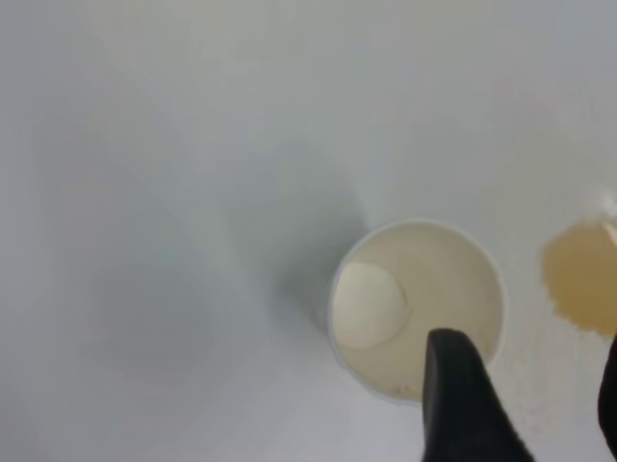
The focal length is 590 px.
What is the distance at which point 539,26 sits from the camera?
456 millimetres

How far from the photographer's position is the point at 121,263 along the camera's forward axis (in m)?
0.394

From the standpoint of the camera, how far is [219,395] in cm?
39.7

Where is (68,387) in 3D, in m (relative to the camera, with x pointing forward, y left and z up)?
(0.383, 0.158, -0.096)

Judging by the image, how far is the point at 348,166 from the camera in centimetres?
42.4

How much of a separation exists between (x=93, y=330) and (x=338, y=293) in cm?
16.5

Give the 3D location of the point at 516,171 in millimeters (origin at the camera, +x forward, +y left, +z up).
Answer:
(444, -150, 50)

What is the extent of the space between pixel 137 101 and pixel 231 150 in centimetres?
7.1

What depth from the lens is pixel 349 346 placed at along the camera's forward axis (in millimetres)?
414

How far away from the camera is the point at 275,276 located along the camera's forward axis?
410mm

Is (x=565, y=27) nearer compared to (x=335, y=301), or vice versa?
(x=335, y=301)

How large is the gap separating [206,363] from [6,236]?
0.153 metres

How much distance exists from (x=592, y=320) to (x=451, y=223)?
128 mm

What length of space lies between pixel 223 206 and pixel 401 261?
0.424ft

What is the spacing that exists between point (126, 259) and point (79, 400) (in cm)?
9.5

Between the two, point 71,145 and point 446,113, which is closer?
point 71,145

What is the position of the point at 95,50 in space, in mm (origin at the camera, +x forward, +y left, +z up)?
(401, 147, 127)

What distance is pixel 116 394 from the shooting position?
1.269ft

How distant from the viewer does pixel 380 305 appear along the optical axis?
1.378ft

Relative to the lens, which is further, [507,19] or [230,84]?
[507,19]

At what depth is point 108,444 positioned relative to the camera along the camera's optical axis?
0.383m
